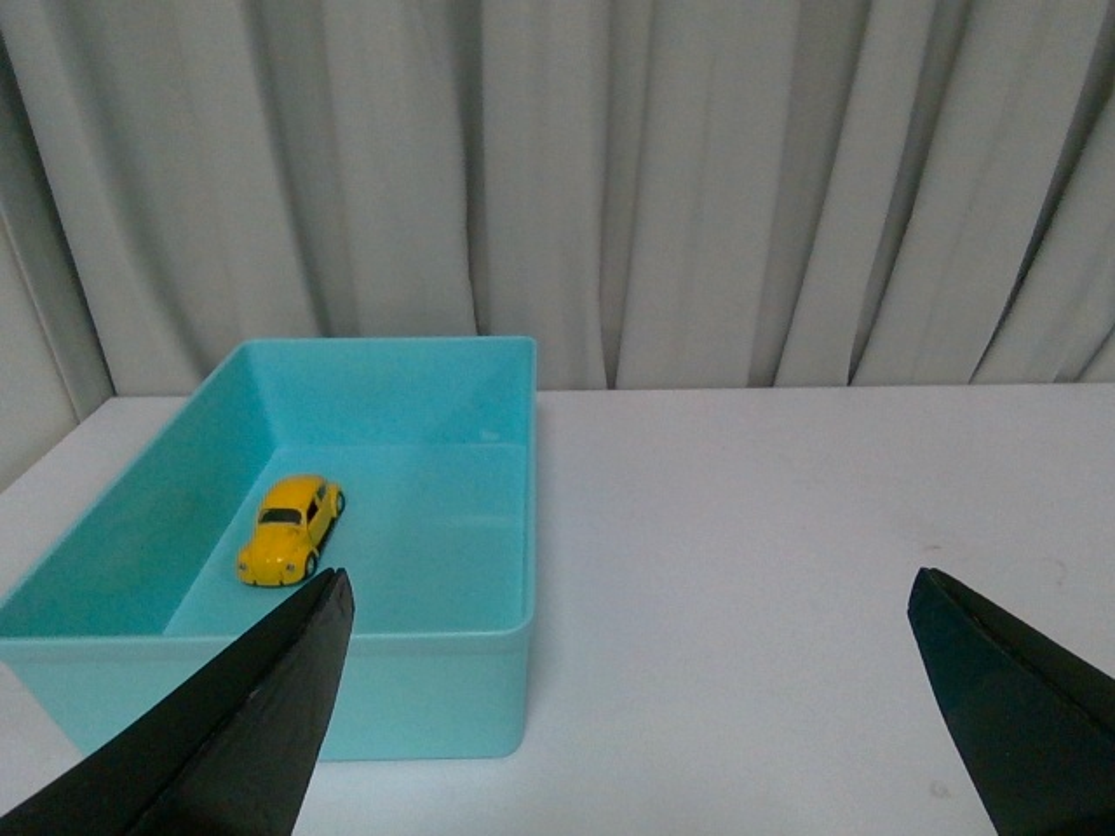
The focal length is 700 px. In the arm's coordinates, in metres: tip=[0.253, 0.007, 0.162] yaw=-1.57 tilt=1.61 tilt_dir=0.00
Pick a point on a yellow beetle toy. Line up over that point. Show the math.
Yellow beetle toy: pixel (290, 528)
Spot straight below the gripper: below the image
Error right in the image ≈ -0.174 m
Error up in the image ≈ 0.285 m
Image right, in the arm's axes = (cos(yaw), sin(yaw)) = (cos(-1.57), sin(-1.57)) = (0.001, -1.000)
Image up, in the arm's axes = (-sin(yaw), cos(yaw)) = (1.000, 0.001)
Move = error right * image right + error up * image up = -0.174 * (0.001, -1.000) + 0.285 * (1.000, 0.001) = (0.285, 0.174) m
Goal = tip + move = (0.253, 0.007) + (0.285, 0.174) = (0.538, 0.181) m
Length of the move = sqrt(0.285^2 + 0.174^2) = 0.334 m
Lined up before the move (within 0.02 m)? 0.334 >= 0.02, so no
